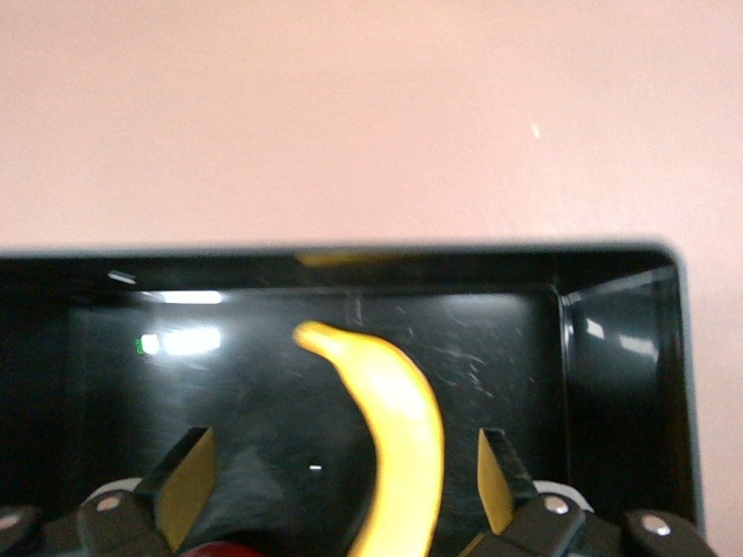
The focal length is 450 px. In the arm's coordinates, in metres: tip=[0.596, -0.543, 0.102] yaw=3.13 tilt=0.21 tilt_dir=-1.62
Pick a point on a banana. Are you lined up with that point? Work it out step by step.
Banana: pixel (401, 424)
Where the gripper would land: (357, 409)
Offset right in the picture ≈ 0.024 m
Offset up in the picture ≈ -0.003 m
Picture right, in the arm's axes = (cos(yaw), sin(yaw)) = (cos(3.13), sin(3.13)) = (-1.000, 0.012)
Picture up, in the arm's axes = (-sin(yaw), cos(yaw)) = (-0.012, -1.000)
Move = offset right · picture right + offset up · picture up = 0.024 · (-1.000, 0.012) + (-0.003) · (-0.012, -1.000) = (-0.024, 0.003) m
Goal = tip + move = (0.596, -0.543) + (-0.024, 0.003) = (0.572, -0.540) m
Length of the move = √((-0.024)² + 0.003²) = 0.024 m
Lined up (within 0.02 m)? 0.024 ≥ 0.02, so no
